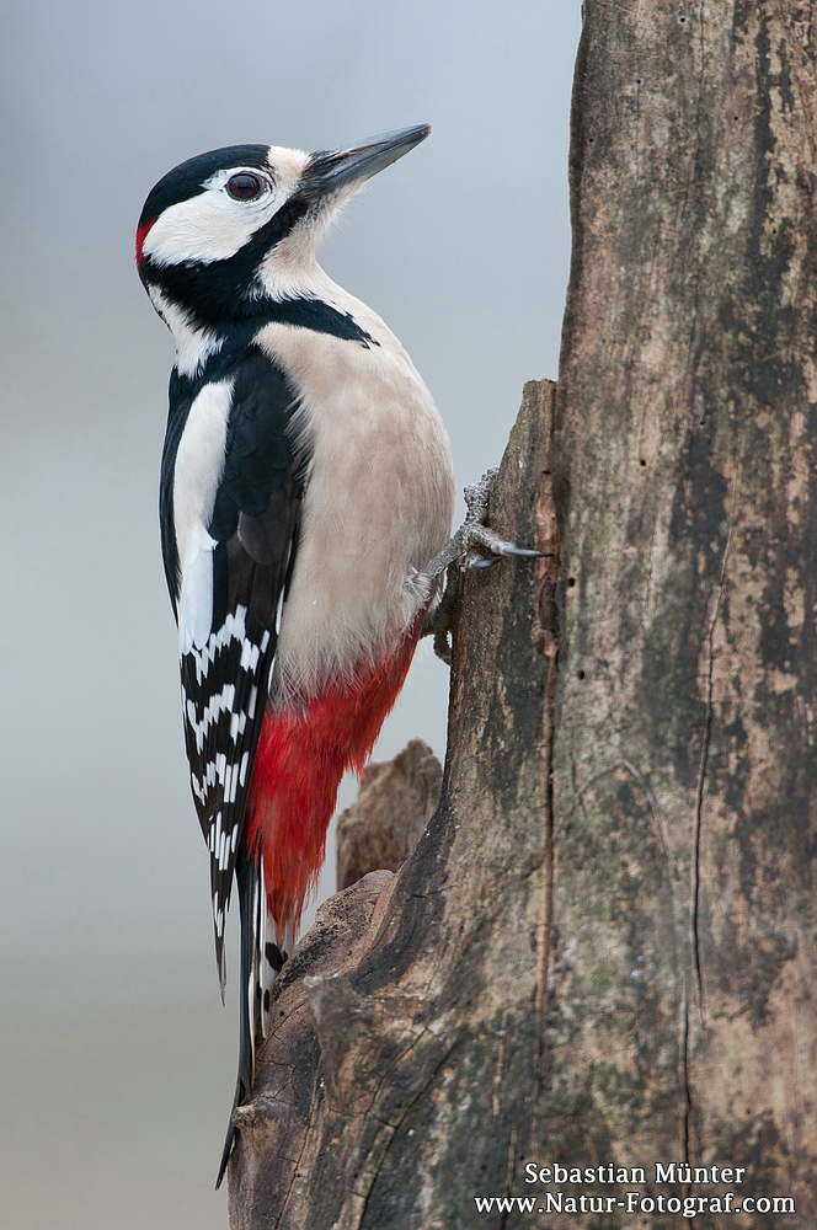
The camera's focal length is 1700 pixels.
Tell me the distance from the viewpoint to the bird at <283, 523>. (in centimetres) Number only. 32.5
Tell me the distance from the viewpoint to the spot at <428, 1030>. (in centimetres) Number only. 26.6
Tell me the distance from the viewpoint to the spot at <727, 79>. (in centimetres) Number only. 27.3
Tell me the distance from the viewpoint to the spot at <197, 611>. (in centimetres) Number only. 33.5
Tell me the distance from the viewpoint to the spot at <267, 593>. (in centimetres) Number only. 32.8
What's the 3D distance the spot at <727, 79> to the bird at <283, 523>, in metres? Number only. 0.114
